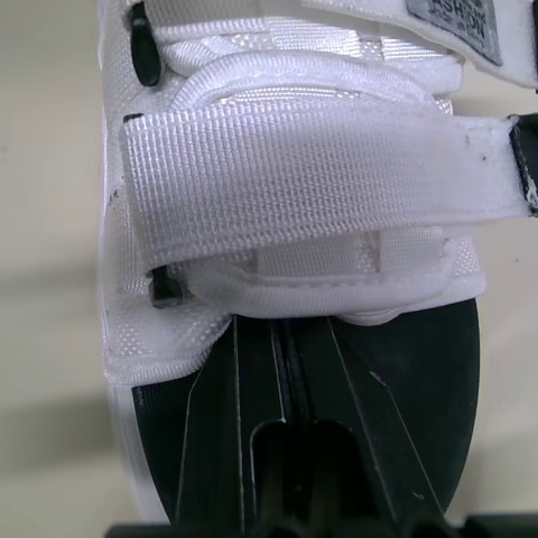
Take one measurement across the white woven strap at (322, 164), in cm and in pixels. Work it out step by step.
True size ≈ 2.1 cm
Edge pixels: (314, 102), (333, 236)
Size in pixels = √((333 - 314)² + (236 - 102)²) = 135 px
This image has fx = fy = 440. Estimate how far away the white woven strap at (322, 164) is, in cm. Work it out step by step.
Depth = focal length · true size / size in pixels = 440 · 2.1 / 135 = 6.8 cm
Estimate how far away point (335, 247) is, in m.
0.069
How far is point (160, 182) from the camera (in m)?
0.062
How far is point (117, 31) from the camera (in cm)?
8.5
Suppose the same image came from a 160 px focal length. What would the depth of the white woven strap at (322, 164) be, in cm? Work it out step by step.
Depth = focal length · true size / size in pixels = 160 · 2.1 / 135 = 2.5 cm
